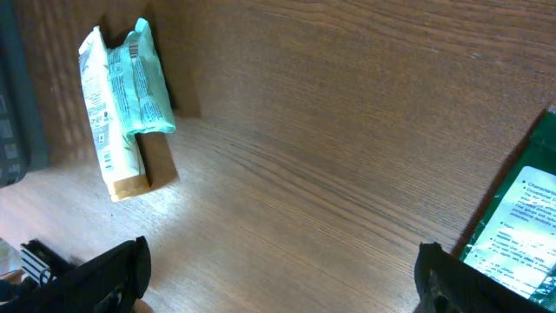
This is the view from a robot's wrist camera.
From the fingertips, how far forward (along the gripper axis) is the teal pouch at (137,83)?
9.6 in.
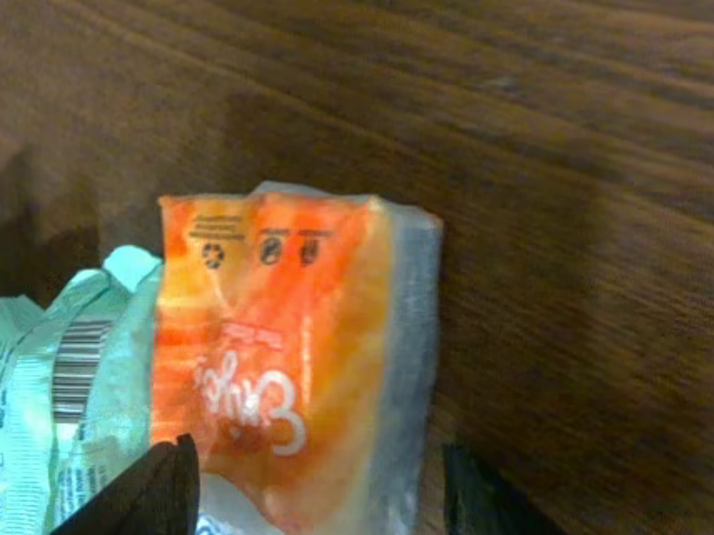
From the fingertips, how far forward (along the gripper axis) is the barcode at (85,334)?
1.2 in.
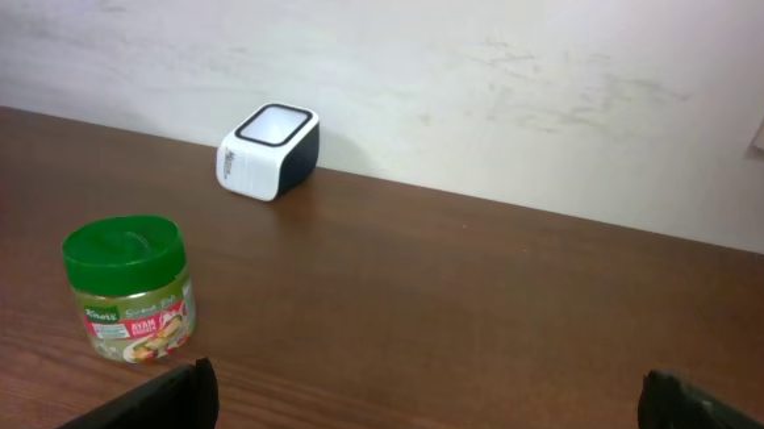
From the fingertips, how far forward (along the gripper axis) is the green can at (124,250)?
6.5 in.
